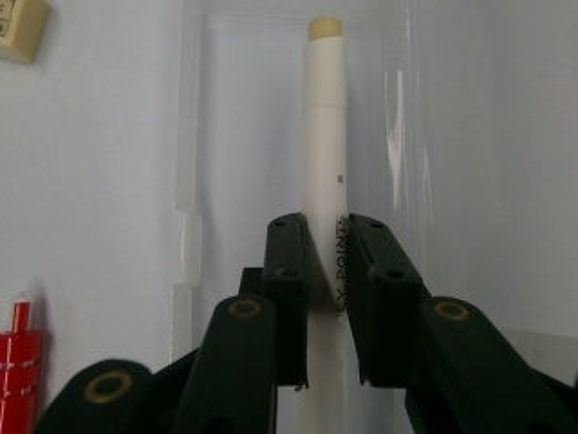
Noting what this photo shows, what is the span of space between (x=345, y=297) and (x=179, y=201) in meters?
0.070

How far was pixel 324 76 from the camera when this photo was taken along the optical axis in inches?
3.47

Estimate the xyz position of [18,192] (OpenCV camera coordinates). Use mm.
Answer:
(-88, -8, 126)

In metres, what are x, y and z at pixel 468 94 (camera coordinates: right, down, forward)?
(0.066, -0.045, 0.144)

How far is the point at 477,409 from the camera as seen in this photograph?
4.8 centimetres

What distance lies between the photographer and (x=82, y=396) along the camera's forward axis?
0.052 meters

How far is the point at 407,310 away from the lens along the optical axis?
0.225ft

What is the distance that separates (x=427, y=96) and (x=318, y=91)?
71 mm

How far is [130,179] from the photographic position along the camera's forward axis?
0.130 metres

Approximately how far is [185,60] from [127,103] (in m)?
0.025

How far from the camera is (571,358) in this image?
0.136 meters

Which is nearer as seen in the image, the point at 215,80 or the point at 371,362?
the point at 371,362

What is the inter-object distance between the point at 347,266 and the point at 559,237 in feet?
0.329

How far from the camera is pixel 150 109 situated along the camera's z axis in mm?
133

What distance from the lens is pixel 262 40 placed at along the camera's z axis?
0.139m

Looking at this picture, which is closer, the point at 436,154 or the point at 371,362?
the point at 371,362

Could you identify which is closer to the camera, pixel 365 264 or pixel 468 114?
pixel 365 264

